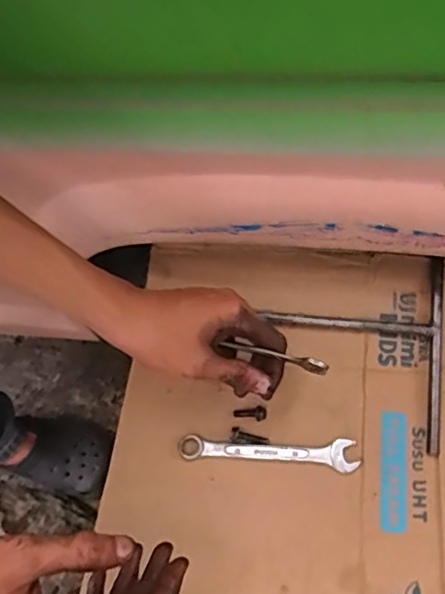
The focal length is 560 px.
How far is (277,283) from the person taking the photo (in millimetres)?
495

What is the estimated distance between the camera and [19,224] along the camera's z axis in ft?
1.26

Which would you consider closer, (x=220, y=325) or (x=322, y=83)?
(x=322, y=83)

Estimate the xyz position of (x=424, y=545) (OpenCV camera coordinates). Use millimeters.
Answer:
(146, 179, 401)

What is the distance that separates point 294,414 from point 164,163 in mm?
224

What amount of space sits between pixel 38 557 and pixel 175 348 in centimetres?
14.0

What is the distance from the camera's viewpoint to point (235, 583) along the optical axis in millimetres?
419

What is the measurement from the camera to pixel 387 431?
0.44m

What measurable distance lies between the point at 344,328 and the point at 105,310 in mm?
199

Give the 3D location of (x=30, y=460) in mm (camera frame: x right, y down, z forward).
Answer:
(-288, 247, 933)

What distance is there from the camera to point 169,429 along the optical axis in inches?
18.66

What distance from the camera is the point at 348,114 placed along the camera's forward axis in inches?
13.93

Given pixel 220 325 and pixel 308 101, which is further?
pixel 220 325

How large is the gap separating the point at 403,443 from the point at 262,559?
5.30 inches

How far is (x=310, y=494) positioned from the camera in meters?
0.43

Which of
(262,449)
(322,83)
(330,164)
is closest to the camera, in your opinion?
(322,83)

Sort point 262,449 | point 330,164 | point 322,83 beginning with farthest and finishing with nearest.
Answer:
point 262,449 → point 330,164 → point 322,83

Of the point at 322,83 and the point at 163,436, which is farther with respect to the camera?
the point at 163,436

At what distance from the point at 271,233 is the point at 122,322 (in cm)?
13.0

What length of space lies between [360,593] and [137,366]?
0.24 meters

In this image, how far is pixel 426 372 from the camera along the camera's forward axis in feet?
1.46

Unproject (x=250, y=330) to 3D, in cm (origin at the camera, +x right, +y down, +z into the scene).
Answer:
(2.2, 2.3, 41.1)

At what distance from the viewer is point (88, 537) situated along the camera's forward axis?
0.33m
